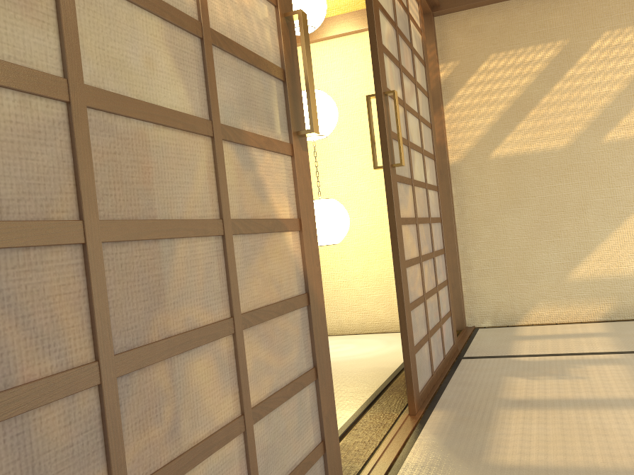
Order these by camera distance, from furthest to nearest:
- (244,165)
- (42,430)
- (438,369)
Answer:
1. (438,369)
2. (244,165)
3. (42,430)

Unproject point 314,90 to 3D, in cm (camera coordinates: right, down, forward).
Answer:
(-1, -36, 156)

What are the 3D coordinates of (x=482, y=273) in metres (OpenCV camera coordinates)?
(1.17, 0.26, 4.46)

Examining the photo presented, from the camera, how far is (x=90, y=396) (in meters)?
0.78

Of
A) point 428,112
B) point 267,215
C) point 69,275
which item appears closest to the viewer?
point 69,275

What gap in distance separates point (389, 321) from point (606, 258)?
1530mm

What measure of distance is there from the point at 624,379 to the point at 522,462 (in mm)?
1066

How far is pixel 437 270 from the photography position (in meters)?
3.36

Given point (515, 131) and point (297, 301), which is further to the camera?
point (515, 131)

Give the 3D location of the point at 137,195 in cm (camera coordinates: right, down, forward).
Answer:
(-26, -6, 92)

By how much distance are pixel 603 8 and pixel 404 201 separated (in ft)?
8.05

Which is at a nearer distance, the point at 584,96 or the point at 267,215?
the point at 267,215

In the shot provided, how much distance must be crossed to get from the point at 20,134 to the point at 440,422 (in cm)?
197

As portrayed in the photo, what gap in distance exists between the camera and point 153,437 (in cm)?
89

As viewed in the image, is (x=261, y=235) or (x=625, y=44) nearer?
(x=261, y=235)

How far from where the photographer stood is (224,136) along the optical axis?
3.89ft

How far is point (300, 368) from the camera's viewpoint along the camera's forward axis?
1435mm

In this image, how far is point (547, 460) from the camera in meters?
1.87

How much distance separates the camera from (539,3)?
14.0ft

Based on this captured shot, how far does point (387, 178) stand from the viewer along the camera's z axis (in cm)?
249

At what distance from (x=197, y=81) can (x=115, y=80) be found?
0.24m

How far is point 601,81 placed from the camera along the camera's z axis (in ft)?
13.7

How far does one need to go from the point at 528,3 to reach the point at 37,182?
4.26m
